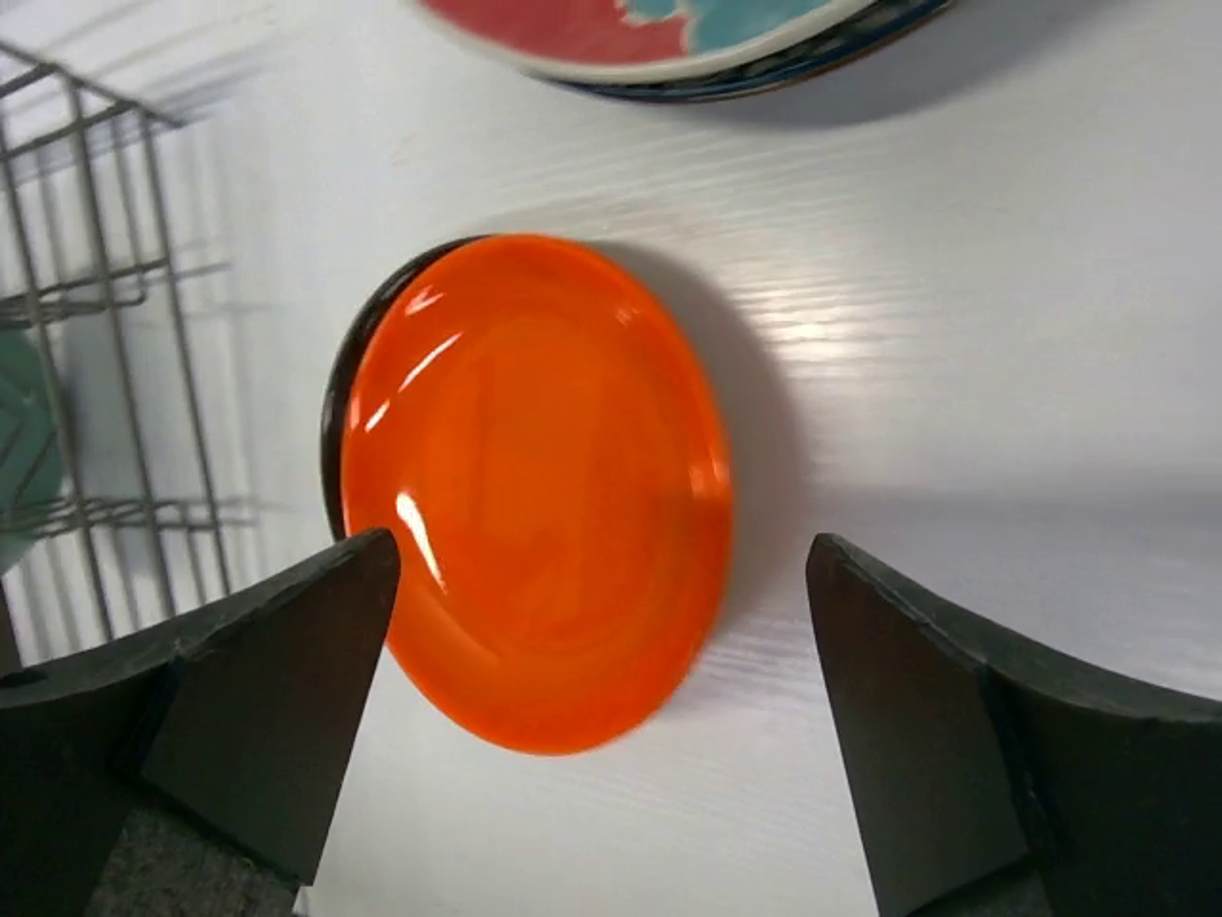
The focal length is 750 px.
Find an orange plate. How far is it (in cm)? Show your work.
Location: (537, 447)
Opposite edges: (451, 252), (627, 728)
Apparent span = √((627 - 451)² + (728 - 252)²) = 507 px
Physical span ≈ 14.9 cm
Depth = focal length · physical span / apparent span = 750 · 14.9 / 507 = 22.0 cm
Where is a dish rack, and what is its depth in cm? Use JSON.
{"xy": [128, 553], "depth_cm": 36.7}
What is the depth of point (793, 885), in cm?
21.7
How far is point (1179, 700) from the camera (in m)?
0.07
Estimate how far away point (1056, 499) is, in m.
0.17
